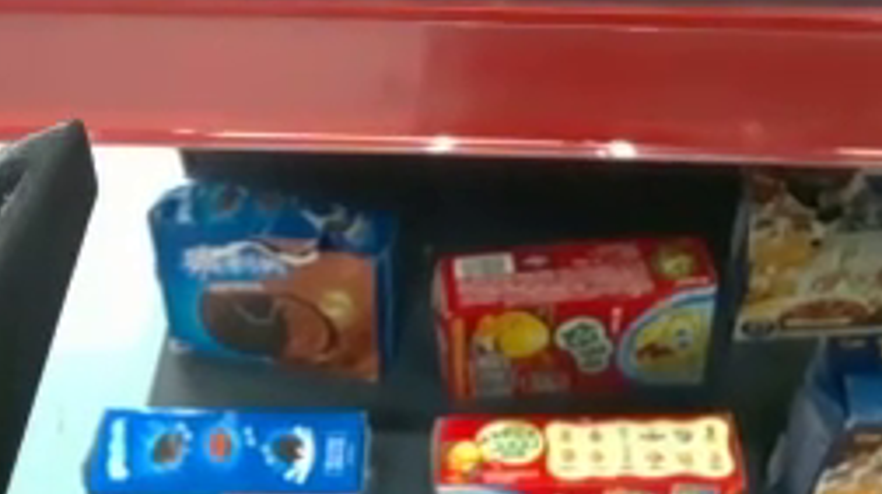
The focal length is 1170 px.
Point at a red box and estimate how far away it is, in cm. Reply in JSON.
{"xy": [575, 317], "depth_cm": 58.3}
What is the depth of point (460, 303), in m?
0.58
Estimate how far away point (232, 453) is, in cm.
54.9
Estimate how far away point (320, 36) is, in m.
0.29
